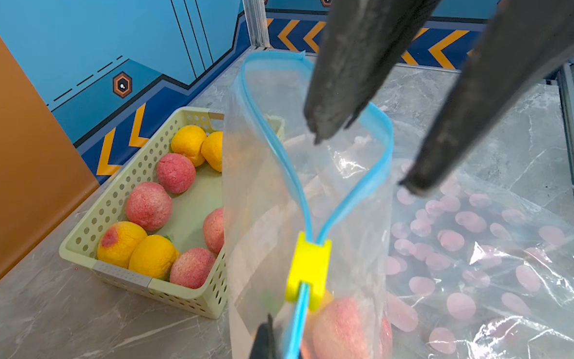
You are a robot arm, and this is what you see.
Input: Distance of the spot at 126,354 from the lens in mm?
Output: approx. 393 mm
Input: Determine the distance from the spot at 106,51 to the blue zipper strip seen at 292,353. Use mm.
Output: approx. 637 mm
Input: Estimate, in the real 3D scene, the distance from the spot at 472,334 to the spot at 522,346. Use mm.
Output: approx. 46 mm
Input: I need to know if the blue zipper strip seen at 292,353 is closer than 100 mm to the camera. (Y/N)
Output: Y
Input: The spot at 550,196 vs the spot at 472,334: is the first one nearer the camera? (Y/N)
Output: N
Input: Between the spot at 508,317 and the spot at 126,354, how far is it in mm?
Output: approx. 435 mm
